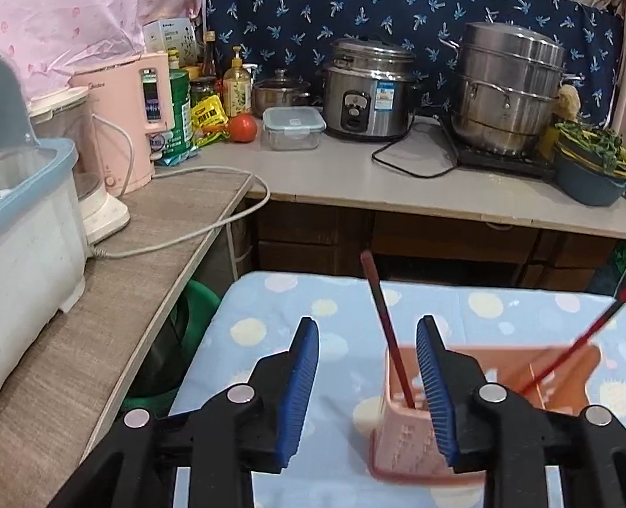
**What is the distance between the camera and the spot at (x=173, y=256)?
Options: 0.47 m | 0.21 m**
0.47 m

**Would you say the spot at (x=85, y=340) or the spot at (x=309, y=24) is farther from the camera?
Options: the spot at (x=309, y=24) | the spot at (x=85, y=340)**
the spot at (x=309, y=24)

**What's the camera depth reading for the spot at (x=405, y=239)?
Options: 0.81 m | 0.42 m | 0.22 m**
0.81 m

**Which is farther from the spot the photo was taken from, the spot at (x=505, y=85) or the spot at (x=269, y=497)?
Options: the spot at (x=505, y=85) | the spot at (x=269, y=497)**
the spot at (x=505, y=85)

